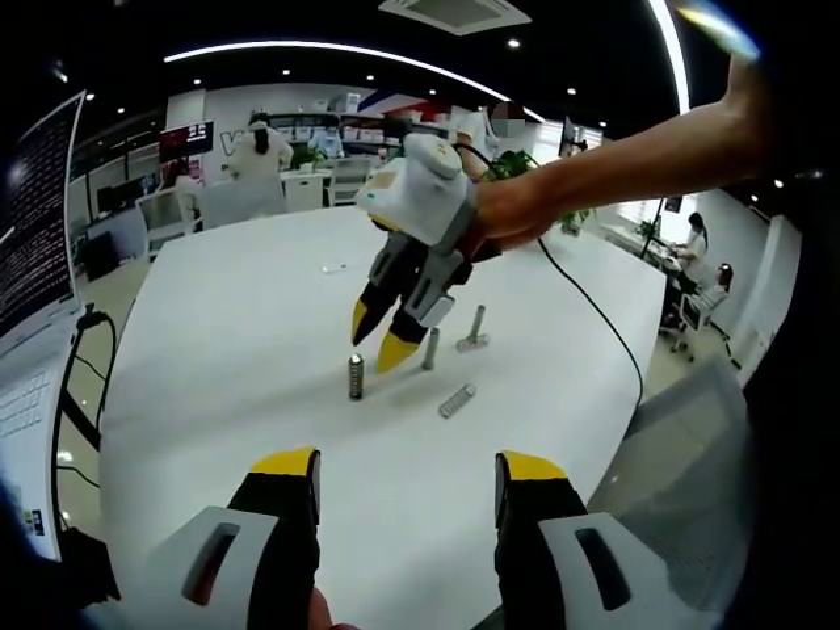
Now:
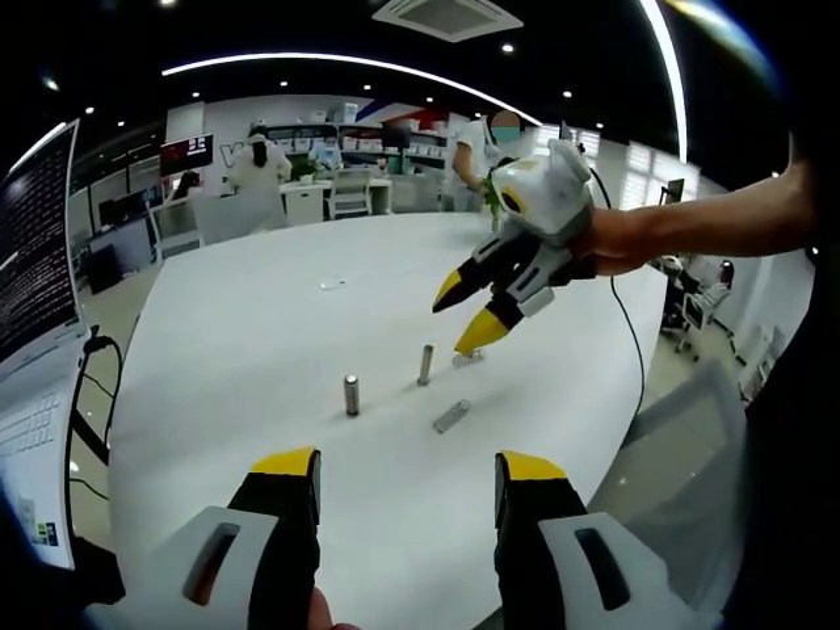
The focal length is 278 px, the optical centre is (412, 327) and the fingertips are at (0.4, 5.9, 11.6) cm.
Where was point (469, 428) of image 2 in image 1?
[474, 414]
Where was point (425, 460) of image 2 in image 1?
[428, 446]
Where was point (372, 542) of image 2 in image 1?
[374, 533]
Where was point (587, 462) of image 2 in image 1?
[591, 451]
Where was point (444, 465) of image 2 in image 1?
[448, 451]
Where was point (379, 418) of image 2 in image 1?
[383, 401]
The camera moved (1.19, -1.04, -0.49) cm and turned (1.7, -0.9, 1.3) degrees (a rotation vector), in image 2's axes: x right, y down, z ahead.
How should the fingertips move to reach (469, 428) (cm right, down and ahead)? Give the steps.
Same point in image 1: (474, 414)
Lens distortion: small
With the camera's turn undone = (474, 414) rotated by (-1.7, 0.9, -1.3) degrees = (481, 422)
Parallax in x = 481 - 469 = 12 px
Pixels from centre = 481 - 412 = 69 px
Depth = (focal length × move right - pixels from centre × move ahead) / parallax = (278 × 1.19 - 69 × (-0.49)) / 12 = (330.82 - (-33.81)) / 12 = 364.63 / 12 = 30.4 cm
Right of the camera ≈ 6.6 cm
Down from the camera ≈ 11.7 cm
Offset = (right, down, depth) - fingertips = (6.6, 11.7, 30.4) - (0.4, 5.9, 11.6) = (6.2, 5.8, 18.8) cm
Would the fingertips close on that exact spot? no
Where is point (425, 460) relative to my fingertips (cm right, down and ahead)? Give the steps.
Same point in image 1: (428, 446)
Lens distortion: too large to triangulate
Depth ≈ 26.4 cm
Right of the camera ≈ 1.3 cm
Down from the camera ≈ 13.6 cm
Offset = (right, down, depth) - fingertips = (1.3, 13.6, 26.4) - (0.4, 5.9, 11.6) = (0.9, 7.7, 14.8) cm
Would the fingertips close on that exact spot? no
